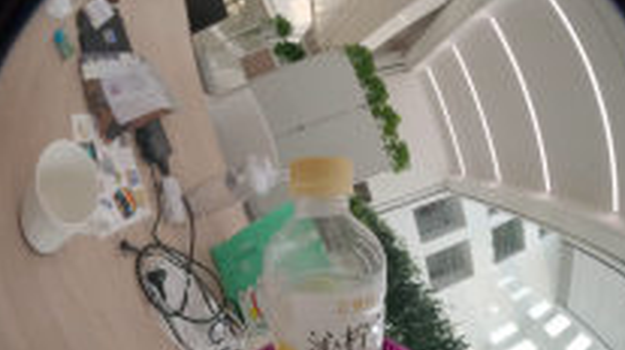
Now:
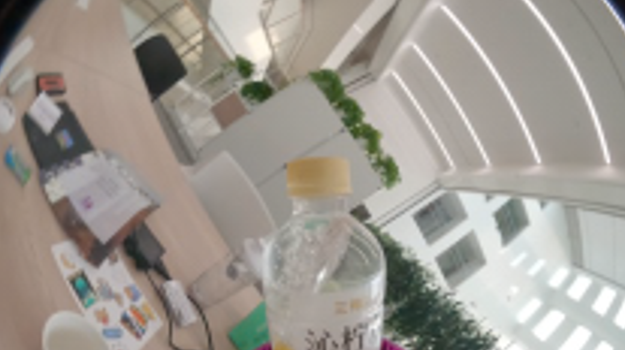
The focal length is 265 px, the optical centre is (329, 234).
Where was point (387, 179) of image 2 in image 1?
[397, 164]
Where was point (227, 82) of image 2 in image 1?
[263, 38]
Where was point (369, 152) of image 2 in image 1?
[385, 133]
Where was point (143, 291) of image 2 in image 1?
[142, 179]
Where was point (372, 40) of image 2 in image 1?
[414, 33]
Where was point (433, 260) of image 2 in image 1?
[422, 258]
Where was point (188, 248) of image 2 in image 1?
[193, 162]
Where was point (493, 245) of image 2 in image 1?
[484, 260]
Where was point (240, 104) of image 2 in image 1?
[270, 59]
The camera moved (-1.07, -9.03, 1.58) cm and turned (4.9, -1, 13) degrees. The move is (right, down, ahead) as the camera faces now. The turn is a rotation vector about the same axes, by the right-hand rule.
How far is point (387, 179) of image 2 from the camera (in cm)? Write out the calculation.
Match in image 1: (397, 164)
Lens distortion: small
Without the rotation = (397, 164) rotated by (-4.9, 1, -13) degrees = (386, 174)
Disparity in y = 174 - 179 = -5 px, too small to triangulate
Depth by eye: about 307.6 cm
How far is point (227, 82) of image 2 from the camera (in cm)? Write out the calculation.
Match in image 1: (263, 38)
Lens distortion: too large to triangulate
Depth by eye: about 277.6 cm
